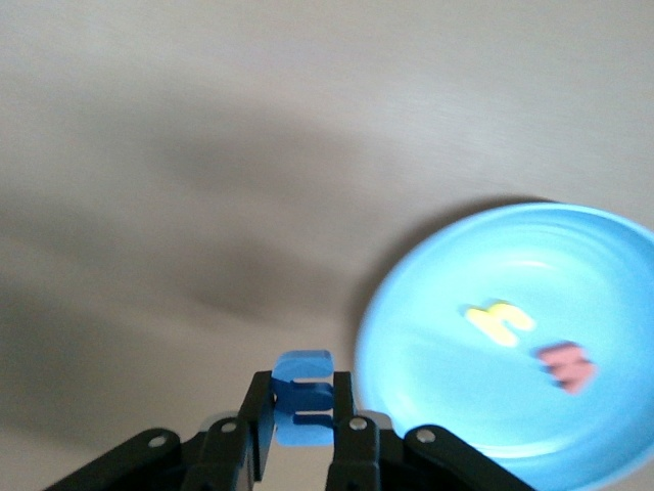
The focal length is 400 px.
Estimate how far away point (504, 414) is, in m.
0.262
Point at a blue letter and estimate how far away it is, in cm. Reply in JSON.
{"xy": [302, 397], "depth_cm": 14.6}
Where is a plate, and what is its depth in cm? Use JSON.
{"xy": [450, 368], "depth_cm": 25.5}
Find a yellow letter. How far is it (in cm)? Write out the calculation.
Pixel: (498, 319)
Edge pixels: (486, 334), (511, 304)
Span in the image = sqrt((511 - 486)^2 + (334 - 304)^2) = 39 px
Physical span ≈ 2.4 cm
Depth = focal length * physical span / span in the image = 400 * 2.4 / 39 = 24.6 cm
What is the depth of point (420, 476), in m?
0.103
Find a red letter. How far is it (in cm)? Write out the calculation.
Pixel: (565, 365)
Edge pixels: (552, 375), (583, 351)
Span in the image = sqrt((583 - 552)^2 + (375 - 351)^2) = 39 px
Physical span ≈ 2.4 cm
Depth = focal length * physical span / span in the image = 400 * 2.4 / 39 = 24.6 cm
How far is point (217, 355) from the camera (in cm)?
26.9
